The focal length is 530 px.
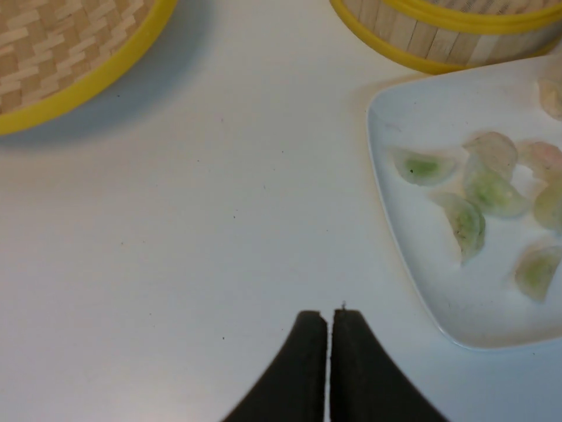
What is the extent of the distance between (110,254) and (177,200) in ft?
0.208

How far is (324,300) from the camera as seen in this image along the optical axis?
1.301ft

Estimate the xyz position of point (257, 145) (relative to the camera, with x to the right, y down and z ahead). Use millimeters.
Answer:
(-20, -55, 446)

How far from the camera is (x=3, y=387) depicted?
1.226ft

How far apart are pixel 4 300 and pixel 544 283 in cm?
40.0

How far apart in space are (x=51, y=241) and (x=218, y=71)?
0.645 feet

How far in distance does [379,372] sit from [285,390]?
1.6 centimetres

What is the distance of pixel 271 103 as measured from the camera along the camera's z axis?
0.462m

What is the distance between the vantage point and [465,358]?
38.1 cm

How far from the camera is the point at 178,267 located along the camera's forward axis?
0.406 metres

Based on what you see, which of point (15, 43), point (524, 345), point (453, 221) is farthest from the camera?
point (15, 43)

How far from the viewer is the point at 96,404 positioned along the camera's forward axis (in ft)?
1.212

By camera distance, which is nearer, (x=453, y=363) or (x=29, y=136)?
(x=453, y=363)

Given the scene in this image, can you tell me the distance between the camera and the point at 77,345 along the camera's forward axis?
0.385 m

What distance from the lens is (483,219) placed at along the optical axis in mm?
408

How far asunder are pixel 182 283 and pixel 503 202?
0.258 metres

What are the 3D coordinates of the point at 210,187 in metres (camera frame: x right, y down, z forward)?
(-0.057, -0.019, 0.431)

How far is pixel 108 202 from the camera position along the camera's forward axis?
0.426m

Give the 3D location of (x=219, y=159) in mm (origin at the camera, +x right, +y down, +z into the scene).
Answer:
(-50, -42, 441)

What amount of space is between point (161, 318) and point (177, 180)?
111 millimetres

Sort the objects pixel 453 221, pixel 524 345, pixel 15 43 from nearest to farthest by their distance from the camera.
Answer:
pixel 524 345 < pixel 453 221 < pixel 15 43

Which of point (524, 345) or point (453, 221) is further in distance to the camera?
point (453, 221)
